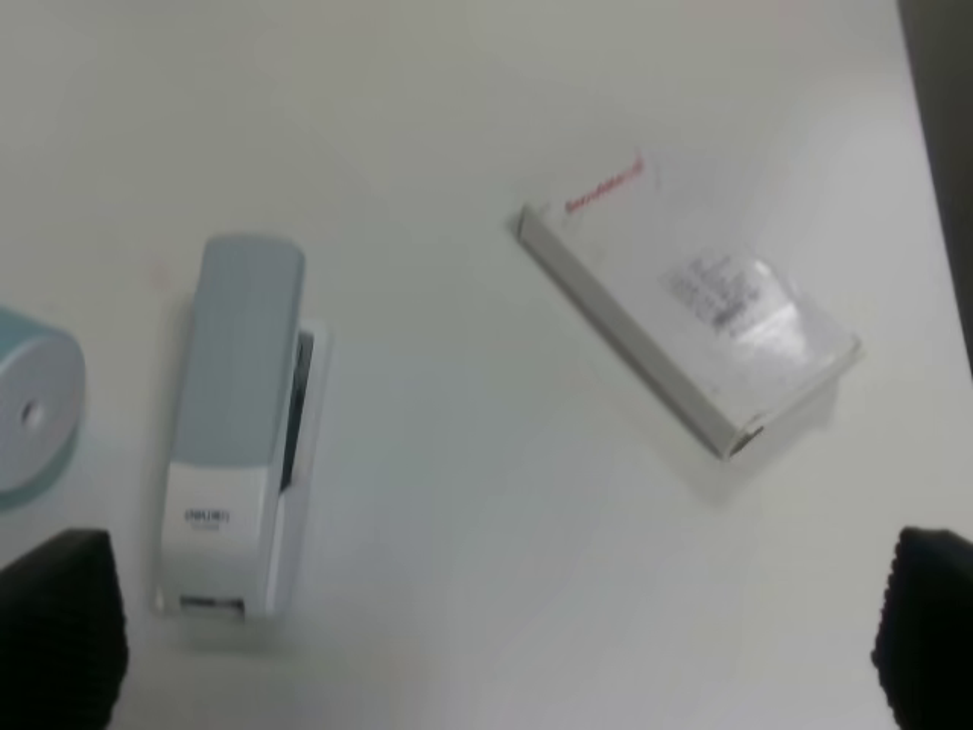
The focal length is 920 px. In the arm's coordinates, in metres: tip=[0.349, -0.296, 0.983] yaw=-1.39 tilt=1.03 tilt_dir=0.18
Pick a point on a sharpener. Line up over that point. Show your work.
Sharpener: pixel (32, 415)
Where the gripper would land: below the image
Offset right in the image ≈ -0.164 m
Offset up in the image ≈ 0.146 m
Image right, in the arm's axes = (cos(yaw), sin(yaw)) = (cos(-1.39), sin(-1.39)) = (0.180, -0.984)
Image up, in the arm's axes = (-sin(yaw), cos(yaw)) = (0.984, 0.180)
Move = offset right × image right + offset up × image up = -0.164 × (0.180, -0.984) + 0.146 × (0.984, 0.180) = (0.114, 0.188) m
Goal = tip + move = (0.349, -0.296) + (0.114, 0.188) = (0.463, -0.108) m
Distance to move = √(0.114² + 0.188²) = 0.220 m
Lined up already (within 0.02 m)? 0.220 ≥ 0.02, so no
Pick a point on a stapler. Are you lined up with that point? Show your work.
Stapler: pixel (236, 422)
Where the gripper would land: below the image
Offset right in the image ≈ -0.088 m
Offset up in the image ≈ 0.140 m
Image right, in the arm's axes = (cos(yaw), sin(yaw)) = (cos(-1.39), sin(-1.39)) = (0.180, -0.984)
Image up, in the arm's axes = (-sin(yaw), cos(yaw)) = (0.984, 0.180)
Move = offset right × image right + offset up × image up = -0.088 × (0.180, -0.984) + 0.140 × (0.984, 0.180) = (0.122, 0.112) m
Goal = tip + move = (0.349, -0.296) + (0.122, 0.112) = (0.471, -0.184) m
Distance to move = √(0.122² + 0.112²) = 0.166 m
Lined up (within 0.02 m)? 0.166 ≥ 0.02, so no
